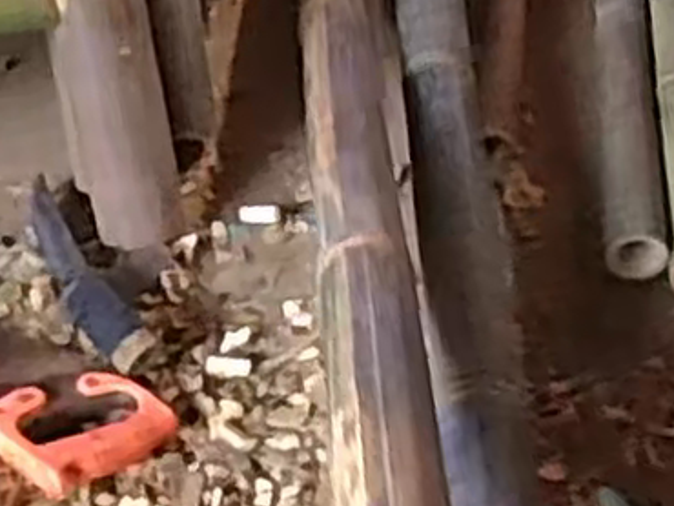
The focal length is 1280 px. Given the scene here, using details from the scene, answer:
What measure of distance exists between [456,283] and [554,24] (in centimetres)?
52.4

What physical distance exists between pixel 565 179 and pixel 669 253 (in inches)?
6.29

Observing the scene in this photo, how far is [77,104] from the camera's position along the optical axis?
1108mm

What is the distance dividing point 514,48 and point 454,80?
0.18 m

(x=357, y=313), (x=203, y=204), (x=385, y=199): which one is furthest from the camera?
(x=203, y=204)

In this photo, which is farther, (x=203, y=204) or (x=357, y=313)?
(x=203, y=204)

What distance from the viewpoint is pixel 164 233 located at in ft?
3.75

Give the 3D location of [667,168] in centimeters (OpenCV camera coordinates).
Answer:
(29.2, -7.5, 112.2)

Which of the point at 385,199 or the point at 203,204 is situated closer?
the point at 385,199

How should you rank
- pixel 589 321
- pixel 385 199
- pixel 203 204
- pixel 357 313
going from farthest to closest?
pixel 203 204 → pixel 589 321 → pixel 385 199 → pixel 357 313

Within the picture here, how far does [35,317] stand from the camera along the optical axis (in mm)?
1090

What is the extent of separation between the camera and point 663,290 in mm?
1058

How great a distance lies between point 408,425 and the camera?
0.75 m

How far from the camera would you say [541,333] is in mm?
1064

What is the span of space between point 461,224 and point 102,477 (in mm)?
339

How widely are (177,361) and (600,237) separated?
0.38 meters

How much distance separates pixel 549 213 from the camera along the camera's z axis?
1156 mm

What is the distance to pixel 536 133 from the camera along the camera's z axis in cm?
124.8

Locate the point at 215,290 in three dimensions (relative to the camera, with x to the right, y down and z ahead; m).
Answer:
(-0.104, 0.032, 1.102)

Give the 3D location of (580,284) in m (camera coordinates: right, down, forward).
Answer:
(0.207, 0.027, 1.084)

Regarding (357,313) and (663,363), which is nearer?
(357,313)

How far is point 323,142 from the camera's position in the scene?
1.02 m

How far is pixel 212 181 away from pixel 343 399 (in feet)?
1.61
